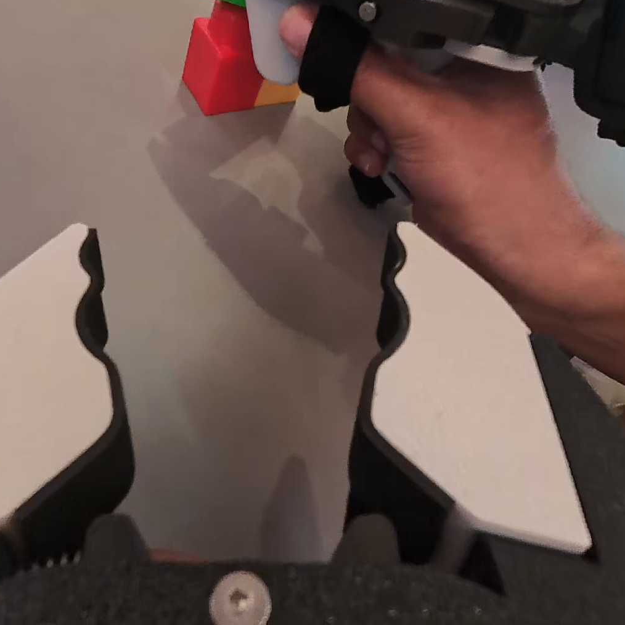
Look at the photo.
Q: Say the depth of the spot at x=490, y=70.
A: 18.8 centimeters.
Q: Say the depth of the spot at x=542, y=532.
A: 6.6 centimeters.
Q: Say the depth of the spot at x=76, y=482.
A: 6.5 centimeters.
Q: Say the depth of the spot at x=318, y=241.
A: 24.4 centimeters.
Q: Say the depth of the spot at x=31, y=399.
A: 7.2 centimeters.
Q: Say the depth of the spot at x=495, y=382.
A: 8.5 centimeters.
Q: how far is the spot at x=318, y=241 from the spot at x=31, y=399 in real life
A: 18.4 centimeters.
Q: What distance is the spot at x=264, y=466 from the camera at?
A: 18.6 centimeters.
